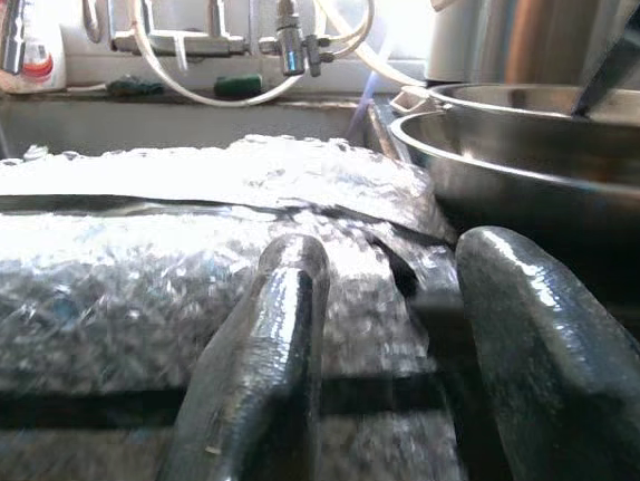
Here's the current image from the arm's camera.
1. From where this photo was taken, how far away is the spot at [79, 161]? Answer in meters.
Estimated at 0.18 meters.
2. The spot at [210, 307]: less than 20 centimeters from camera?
Yes.
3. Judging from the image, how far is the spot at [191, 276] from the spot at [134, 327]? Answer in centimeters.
That's roughly 2 centimeters.
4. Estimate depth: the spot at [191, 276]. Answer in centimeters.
That's 14 centimeters.
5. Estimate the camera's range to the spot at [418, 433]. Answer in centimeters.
14 centimeters from the camera.
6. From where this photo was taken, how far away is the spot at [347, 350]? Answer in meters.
It's 0.14 meters away.
